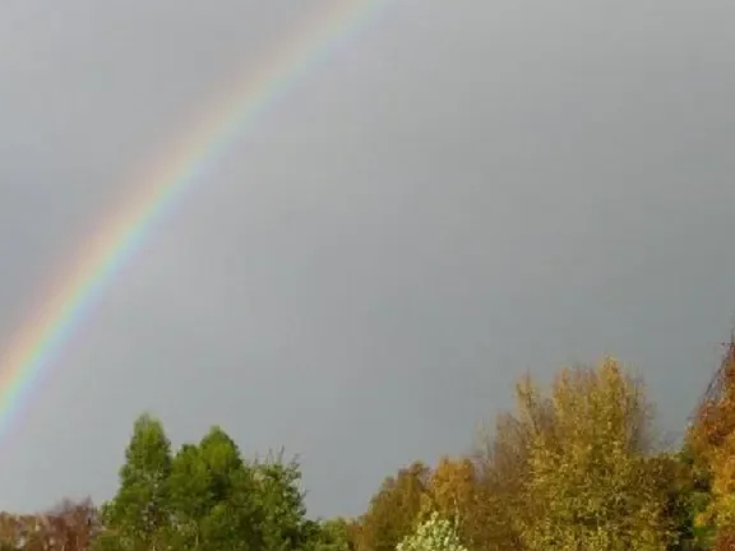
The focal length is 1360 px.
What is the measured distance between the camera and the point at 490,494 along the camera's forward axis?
229 feet

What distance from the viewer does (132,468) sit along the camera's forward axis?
55521mm

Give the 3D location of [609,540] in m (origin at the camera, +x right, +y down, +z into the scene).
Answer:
(9.83, 10.76, 54.90)

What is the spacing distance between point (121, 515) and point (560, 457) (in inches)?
714

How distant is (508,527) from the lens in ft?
214

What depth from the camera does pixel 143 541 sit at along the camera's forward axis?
54.5 m

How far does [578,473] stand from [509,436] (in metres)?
13.2

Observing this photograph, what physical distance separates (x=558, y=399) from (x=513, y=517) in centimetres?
609

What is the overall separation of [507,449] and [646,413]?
1165 centimetres

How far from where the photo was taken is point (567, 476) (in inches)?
2189

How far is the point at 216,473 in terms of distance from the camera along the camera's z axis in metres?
55.7

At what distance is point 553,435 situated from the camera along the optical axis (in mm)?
59370

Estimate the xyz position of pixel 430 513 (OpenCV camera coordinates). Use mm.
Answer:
(3331, 12554, 71354)

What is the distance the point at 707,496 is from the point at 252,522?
62.3 feet

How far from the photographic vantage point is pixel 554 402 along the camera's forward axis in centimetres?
6090

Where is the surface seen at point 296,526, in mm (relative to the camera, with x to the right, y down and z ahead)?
(-3295, 11663, 62936)

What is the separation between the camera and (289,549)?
6218 cm

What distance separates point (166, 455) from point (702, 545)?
2171 cm
